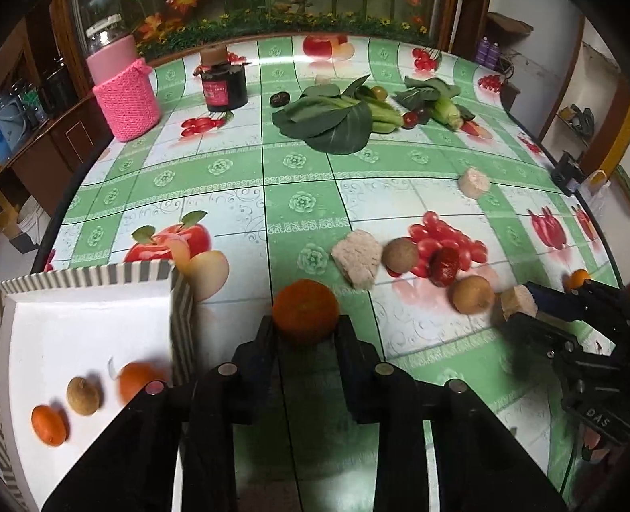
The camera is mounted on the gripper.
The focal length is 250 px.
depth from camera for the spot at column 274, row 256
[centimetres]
roughly 15.9 centimetres
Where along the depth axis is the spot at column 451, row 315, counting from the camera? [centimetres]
roughly 14.3 centimetres
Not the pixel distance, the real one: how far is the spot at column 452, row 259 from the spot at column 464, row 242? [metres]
roughly 0.041 metres
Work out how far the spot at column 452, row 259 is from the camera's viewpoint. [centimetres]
roughly 14.7 centimetres
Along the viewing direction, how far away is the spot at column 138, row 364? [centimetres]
roughly 9.7 centimetres
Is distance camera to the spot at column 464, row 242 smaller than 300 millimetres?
yes
